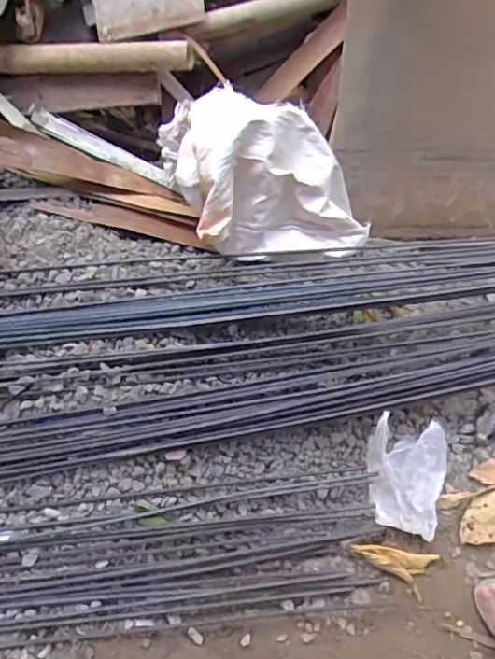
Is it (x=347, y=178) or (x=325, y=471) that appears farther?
(x=347, y=178)

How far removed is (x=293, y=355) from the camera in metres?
1.152

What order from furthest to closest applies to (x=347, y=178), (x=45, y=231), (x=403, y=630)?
(x=347, y=178) > (x=45, y=231) > (x=403, y=630)

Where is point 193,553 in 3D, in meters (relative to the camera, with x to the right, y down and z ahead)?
(-0.115, 0.477, 1.115)

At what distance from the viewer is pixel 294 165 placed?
1.184 meters

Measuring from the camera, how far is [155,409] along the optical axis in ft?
3.704

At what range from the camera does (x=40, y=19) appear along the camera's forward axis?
49.18 inches

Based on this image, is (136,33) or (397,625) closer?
(397,625)

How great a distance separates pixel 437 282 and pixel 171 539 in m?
0.826

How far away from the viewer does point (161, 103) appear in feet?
4.442

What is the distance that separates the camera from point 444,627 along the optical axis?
1064 mm

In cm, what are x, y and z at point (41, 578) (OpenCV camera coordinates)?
(-43.1, 52.1, 109.3)

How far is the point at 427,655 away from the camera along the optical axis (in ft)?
3.432

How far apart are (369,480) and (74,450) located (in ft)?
2.119

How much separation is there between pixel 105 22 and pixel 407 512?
133.9 cm

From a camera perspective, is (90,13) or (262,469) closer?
(262,469)

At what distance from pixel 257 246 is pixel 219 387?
1.163 feet

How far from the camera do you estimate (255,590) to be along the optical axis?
1.093 meters

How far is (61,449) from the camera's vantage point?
1.127 meters

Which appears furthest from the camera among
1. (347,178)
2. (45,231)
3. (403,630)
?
(347,178)

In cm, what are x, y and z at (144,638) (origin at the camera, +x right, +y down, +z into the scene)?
(-21.1, 63.2, 106.7)

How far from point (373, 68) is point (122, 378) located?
95.4 centimetres

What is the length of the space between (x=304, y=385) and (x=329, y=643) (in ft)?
1.721
